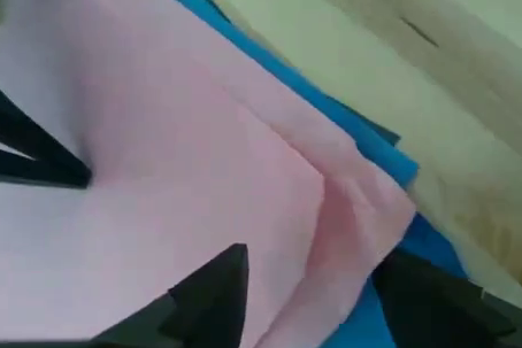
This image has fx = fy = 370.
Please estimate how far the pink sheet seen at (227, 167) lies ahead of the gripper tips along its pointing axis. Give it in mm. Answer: around 38 mm
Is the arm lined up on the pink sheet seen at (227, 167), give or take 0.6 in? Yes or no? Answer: no
